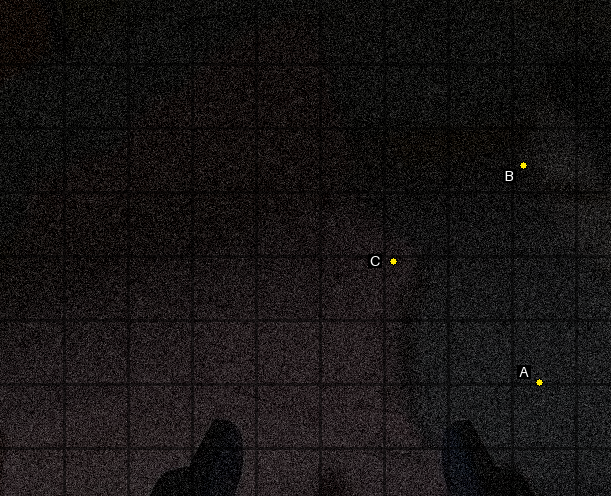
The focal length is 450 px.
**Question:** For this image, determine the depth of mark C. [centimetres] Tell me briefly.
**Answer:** It's about 25.4 cm away.

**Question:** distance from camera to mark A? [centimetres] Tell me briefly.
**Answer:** Somewhere near 17.8 cm.

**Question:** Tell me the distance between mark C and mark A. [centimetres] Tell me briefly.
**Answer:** Looks like 10.8 cm.

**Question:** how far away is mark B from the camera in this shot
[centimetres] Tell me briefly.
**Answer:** Roughly 31.6 cm from the viewpoint.

